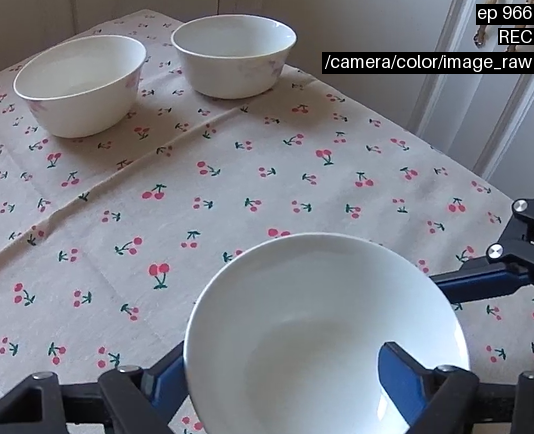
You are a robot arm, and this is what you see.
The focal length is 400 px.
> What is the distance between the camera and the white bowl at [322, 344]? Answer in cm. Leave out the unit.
16.1
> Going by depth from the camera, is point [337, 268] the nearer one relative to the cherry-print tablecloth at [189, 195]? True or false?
true
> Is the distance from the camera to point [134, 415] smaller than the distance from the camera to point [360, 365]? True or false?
true
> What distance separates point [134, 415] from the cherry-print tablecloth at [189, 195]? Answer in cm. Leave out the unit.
19.6
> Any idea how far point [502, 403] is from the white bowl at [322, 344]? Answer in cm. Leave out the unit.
9.2
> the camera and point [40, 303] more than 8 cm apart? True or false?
true
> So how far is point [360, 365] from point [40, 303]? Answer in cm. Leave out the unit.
17.5
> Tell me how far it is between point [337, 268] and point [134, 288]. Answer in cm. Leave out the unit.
11.4
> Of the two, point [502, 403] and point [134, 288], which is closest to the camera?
point [502, 403]
